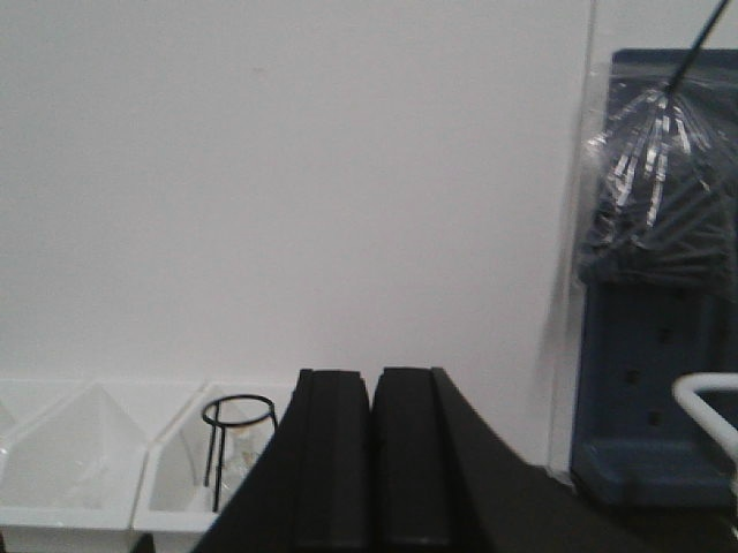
Where along the depth axis is the spot at (197, 181), counting from the camera? In centimetres, please. Digits only.
Answer: 73.5
need distance the spot at (657, 51) to the spot at (277, 527)
In centimetres, please. Digits only.
Answer: 72.7
What depth does the camera see the spot at (107, 233) at? In centimetres, please. Digits only.
Answer: 75.1
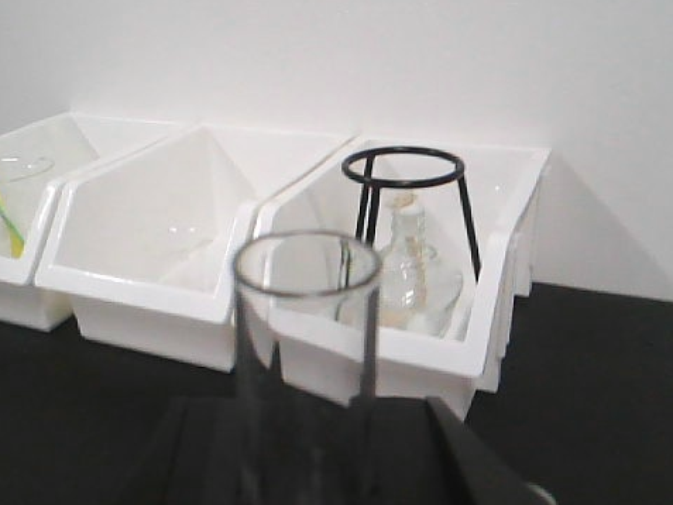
Where along the depth axis is the spot at (669, 119), counting from the camera? In centimetres, please. Digits only.
Answer: 51.7
need distance the spot at (229, 20) to the spot at (416, 342)
In centimetres, please. Digits only.
Answer: 36.1
What depth does the camera see the spot at (326, 289) at? In centimetres, please. Digits only.
Answer: 10.1
